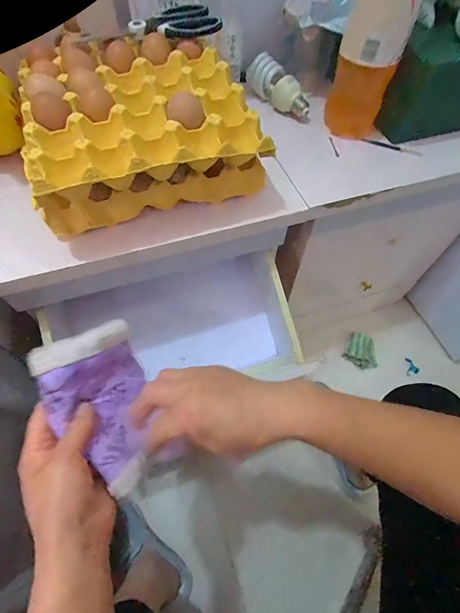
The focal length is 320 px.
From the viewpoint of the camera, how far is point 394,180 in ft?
1.970

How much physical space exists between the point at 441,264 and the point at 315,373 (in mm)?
416

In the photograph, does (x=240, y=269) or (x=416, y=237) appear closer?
(x=240, y=269)

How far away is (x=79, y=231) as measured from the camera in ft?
1.361

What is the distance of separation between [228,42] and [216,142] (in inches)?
10.82

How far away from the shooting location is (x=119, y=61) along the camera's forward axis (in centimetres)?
43.0

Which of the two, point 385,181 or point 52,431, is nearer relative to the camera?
point 52,431

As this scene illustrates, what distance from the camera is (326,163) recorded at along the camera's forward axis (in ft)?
2.111

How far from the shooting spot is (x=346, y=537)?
633mm

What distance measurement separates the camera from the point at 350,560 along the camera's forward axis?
0.615 meters

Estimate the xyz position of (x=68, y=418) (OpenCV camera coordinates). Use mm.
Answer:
(-136, 94, 269)

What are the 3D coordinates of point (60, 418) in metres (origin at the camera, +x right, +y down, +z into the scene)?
(-0.141, 0.093, 0.266)

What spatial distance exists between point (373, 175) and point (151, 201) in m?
0.430

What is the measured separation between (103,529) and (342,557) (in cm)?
58.1

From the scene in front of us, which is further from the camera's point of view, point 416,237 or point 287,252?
point 416,237

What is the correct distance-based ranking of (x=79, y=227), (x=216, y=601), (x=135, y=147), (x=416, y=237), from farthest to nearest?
(x=416, y=237)
(x=216, y=601)
(x=79, y=227)
(x=135, y=147)

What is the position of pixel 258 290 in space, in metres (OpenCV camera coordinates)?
(0.051, -0.029, 0.577)

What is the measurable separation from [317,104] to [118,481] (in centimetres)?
64.4

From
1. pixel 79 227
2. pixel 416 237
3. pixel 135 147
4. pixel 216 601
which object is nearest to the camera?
pixel 135 147

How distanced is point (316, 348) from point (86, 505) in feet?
2.273

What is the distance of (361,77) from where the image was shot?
474 millimetres

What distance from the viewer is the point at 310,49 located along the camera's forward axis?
56.3 cm

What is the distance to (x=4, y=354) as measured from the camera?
1.396ft
